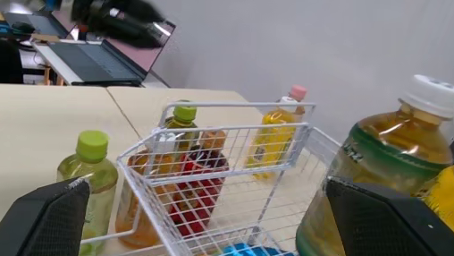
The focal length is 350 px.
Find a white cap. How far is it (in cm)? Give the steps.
Location: (438, 98)
Opposite edges: (427, 112), (438, 81)
Span in the image = √((438 − 427)² + (112 − 81)²) = 33 px
Real span ≈ 1.9 cm
Depth = focal length × real span / span in the image = 350 × 1.9 / 33 = 20.2 cm
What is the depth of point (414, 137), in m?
0.205
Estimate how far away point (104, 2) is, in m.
0.343
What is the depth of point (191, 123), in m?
0.459
